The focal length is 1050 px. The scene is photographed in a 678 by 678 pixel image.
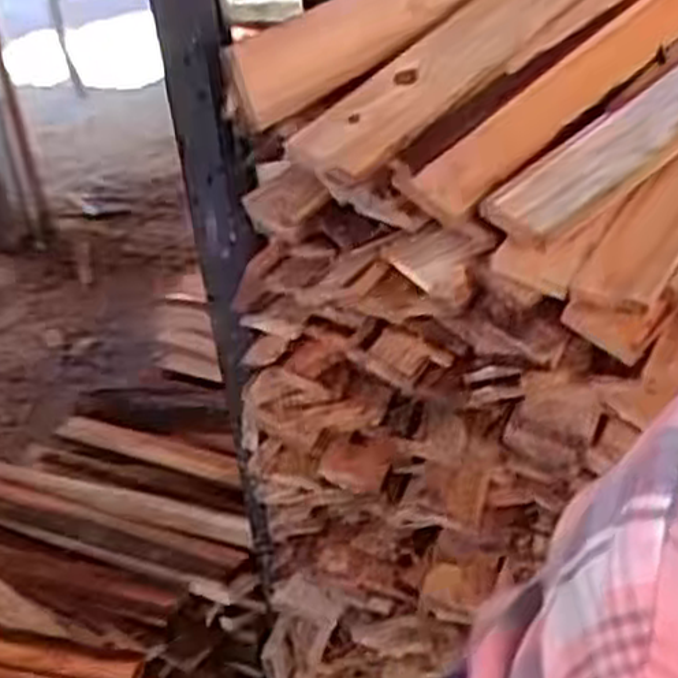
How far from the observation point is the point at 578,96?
105.7 cm

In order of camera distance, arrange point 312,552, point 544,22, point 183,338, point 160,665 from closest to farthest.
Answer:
point 544,22, point 312,552, point 160,665, point 183,338

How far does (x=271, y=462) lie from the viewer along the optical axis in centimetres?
122.9

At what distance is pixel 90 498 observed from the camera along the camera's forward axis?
1692 mm

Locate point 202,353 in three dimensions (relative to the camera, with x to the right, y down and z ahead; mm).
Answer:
(-292, 32, 2251)

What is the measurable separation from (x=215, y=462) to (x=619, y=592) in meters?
1.57

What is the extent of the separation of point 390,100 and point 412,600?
579mm

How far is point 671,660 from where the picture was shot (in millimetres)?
236

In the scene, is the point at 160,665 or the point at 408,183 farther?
the point at 160,665

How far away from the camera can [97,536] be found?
1.60m

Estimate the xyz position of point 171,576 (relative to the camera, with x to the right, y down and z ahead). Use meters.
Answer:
(-0.249, 0.353, 1.533)

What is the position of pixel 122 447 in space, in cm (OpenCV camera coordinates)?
(-39.4, 19.8, 189.1)

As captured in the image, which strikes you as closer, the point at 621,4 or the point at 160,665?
the point at 621,4

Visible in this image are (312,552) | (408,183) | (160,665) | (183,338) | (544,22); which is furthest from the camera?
(183,338)

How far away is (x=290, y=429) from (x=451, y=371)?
0.21m

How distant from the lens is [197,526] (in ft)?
5.26

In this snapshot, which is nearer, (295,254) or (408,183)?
(408,183)

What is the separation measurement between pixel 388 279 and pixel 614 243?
0.22 meters

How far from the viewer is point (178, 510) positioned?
164.8cm

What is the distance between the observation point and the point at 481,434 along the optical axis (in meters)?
1.06

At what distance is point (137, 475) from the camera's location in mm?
1792

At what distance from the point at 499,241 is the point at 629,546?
728mm

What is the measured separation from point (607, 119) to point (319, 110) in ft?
0.92
